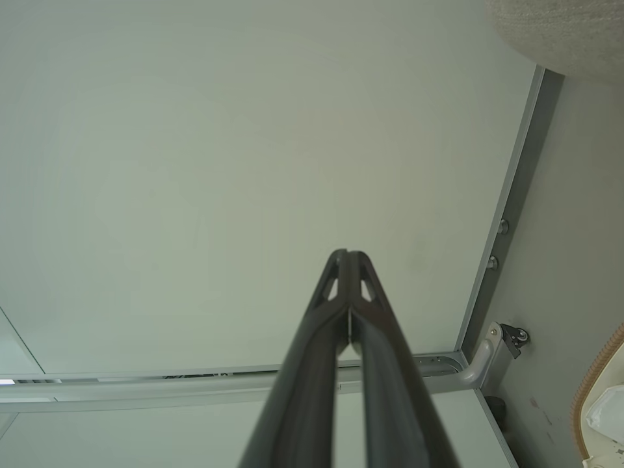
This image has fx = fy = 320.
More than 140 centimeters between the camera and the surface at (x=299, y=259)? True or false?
False
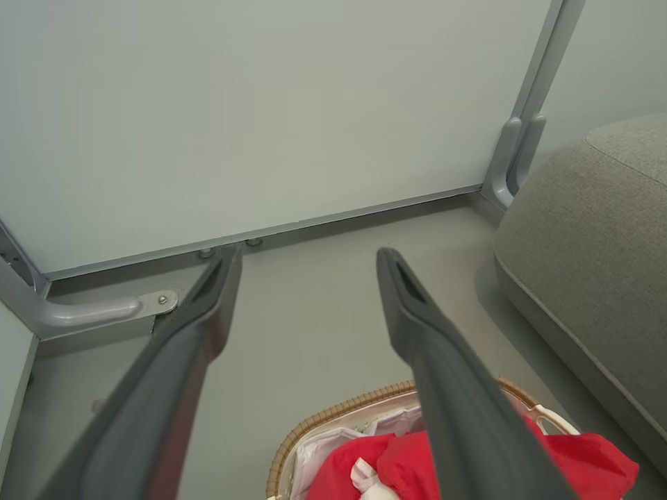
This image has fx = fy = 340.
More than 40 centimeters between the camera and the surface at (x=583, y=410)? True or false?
True
